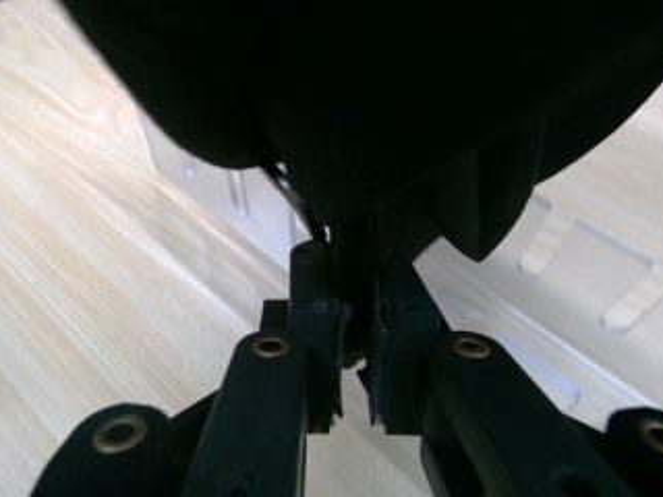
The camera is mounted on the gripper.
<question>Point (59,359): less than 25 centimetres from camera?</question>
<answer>yes</answer>
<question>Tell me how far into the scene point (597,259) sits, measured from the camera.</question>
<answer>18.2 centimetres</answer>
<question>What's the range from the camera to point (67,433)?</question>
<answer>17.3 centimetres</answer>
